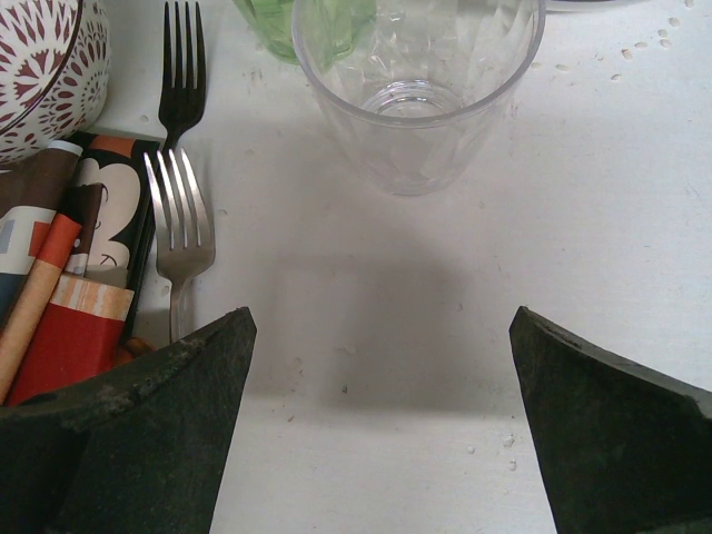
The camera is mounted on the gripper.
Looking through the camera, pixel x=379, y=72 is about 0.20 metres away.
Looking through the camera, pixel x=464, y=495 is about 0.16 metres away.
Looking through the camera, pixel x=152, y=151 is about 0.20 metres away.
